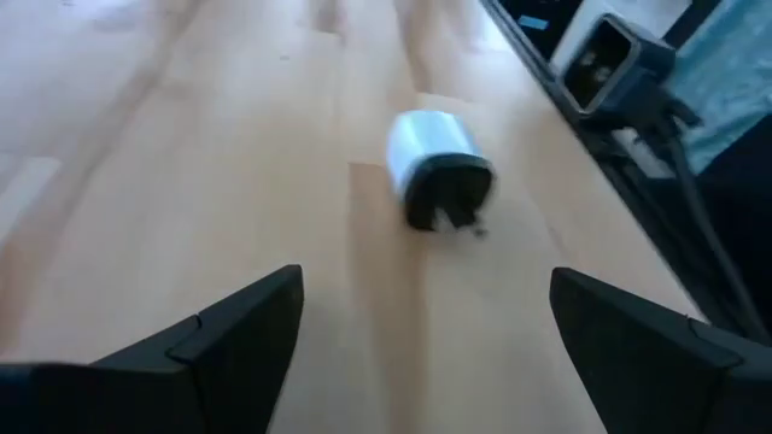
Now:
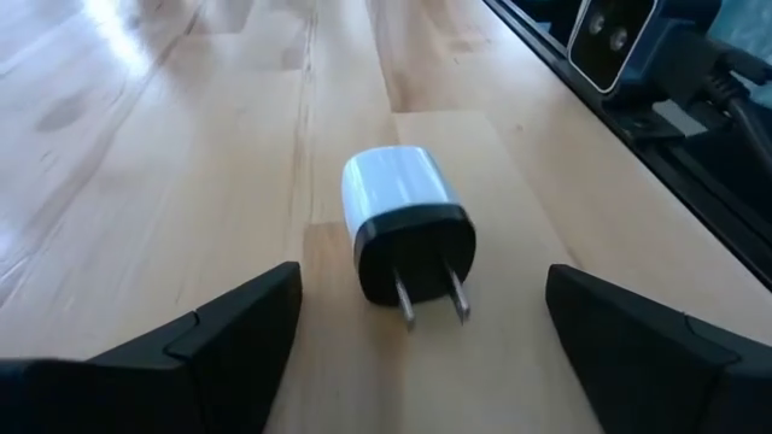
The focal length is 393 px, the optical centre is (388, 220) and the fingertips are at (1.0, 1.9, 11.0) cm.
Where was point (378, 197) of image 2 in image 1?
[427, 143]
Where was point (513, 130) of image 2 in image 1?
[509, 127]
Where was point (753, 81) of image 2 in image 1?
[687, 125]
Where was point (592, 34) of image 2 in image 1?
[581, 66]
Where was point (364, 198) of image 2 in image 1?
[416, 142]
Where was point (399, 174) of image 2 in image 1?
[443, 130]
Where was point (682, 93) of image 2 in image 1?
[639, 125]
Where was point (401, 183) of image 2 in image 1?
[444, 136]
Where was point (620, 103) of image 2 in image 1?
[593, 123]
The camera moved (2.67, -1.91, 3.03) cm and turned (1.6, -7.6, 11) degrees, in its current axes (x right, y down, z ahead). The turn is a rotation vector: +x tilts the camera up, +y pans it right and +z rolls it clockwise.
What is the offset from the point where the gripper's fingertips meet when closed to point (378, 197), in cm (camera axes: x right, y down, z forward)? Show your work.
Same point in image 1: (427, 143)
Lens distortion: small
With the camera's turn undone = (427, 143) rotated by (-1.6, 7.6, -11) degrees = (465, 142)
Disparity in x = 465 - 378 = 87 px
Pixels from centre = 465 - 388 = 77 px
Depth = (focal length · move right - pixels from centre · move ahead) / disparity = (393 · 2.67 - 77 · 3.03) / 87 = (1049.31 - 233.31) / 87 = 816 / 87 = 9.4 cm
Right of the camera = (x - centre x) · depth / focal length = (378 - 388) · 9.4 / 393 = -0.2 cm
Down from the camera = (y - centre y) · depth / focal length = (197 - 220) · 9.4 / 393 = -0.6 cm
From the fingertips = (right, down, depth) - fingertips = (-0.2, -0.6, 9.4) - (1.0, 1.9, 11.0) = (-1.2, -2.5, -1.6) cm
Between the fingers? no
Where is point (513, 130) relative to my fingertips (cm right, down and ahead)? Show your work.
Same point in image 1: (509, 127)
Lens distortion: small
With the camera's turn undone = (509, 127) rotated by (-1.6, 7.6, -11) degrees = (547, 107)
Disparity in x = 547 - 513 = 34 px
Pixels from centre = 547 - 388 = 159 px
Depth = (focal length · move right - pixels from centre · move ahead) / disparity = (393 · 2.67 - 159 · 3.03) / 34 = (1049.31 - 481.77) / 34 = 567.54 / 34 = 16.7 cm
Right of the camera = (x - centre x) · depth / focal length = (513 - 388) · 16.7 / 393 = 5.3 cm
Down from the camera = (y - centre y) · depth / focal length = (130 - 220) · 16.7 / 393 = -3.8 cm
From the fingertips = (right, down, depth) - fingertips = (5.3, -3.8, 16.7) - (1.0, 1.9, 11.0) = (4.3, -5.7, 5.7) cm
Between the fingers? no
